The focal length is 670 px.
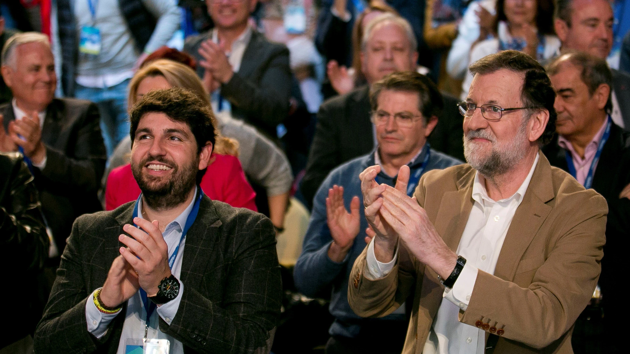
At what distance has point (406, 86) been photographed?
339cm

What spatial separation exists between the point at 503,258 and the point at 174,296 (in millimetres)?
1092

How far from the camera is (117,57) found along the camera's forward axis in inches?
217

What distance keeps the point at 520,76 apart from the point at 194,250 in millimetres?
1293

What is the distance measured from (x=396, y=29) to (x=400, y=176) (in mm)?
2471

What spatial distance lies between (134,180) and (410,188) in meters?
1.29

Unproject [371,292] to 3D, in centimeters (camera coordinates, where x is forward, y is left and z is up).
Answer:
(234, -20, -40)

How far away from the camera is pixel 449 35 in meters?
5.48

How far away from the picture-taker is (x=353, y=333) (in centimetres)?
313

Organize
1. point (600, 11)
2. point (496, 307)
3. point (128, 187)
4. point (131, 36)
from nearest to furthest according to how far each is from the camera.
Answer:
point (496, 307) → point (128, 187) → point (600, 11) → point (131, 36)

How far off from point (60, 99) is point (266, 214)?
1.49 metres

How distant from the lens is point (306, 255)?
3.27m

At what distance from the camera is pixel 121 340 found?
89.8 inches

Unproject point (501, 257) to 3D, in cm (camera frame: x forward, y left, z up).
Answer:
(227, -63, -27)

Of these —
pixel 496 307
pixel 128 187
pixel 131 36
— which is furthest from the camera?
pixel 131 36

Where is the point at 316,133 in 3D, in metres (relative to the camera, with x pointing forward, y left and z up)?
(4.32, -0.01, 0.28)

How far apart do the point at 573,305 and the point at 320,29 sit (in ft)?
13.4

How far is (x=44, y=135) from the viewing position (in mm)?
4055

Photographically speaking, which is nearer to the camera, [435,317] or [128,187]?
[435,317]

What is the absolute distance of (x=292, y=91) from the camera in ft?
17.7

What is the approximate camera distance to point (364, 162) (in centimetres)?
339

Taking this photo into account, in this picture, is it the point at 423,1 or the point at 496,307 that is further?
the point at 423,1

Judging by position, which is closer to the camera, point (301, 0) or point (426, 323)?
point (426, 323)
